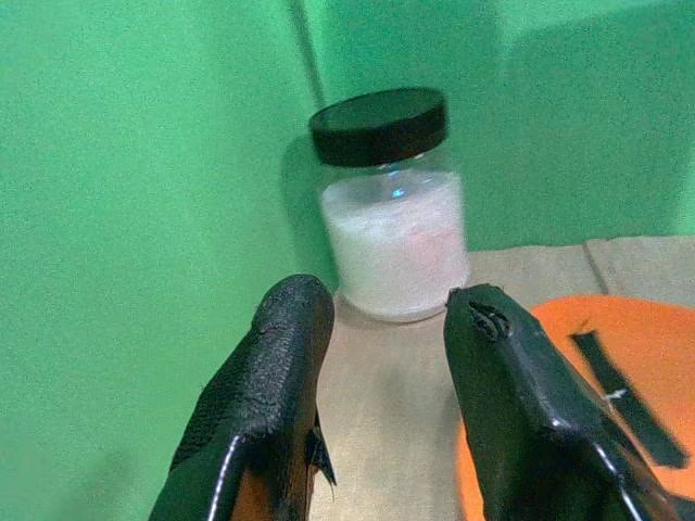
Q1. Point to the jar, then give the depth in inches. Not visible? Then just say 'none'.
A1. [390, 206], 12.4 inches

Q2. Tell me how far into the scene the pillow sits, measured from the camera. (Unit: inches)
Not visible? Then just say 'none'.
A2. none

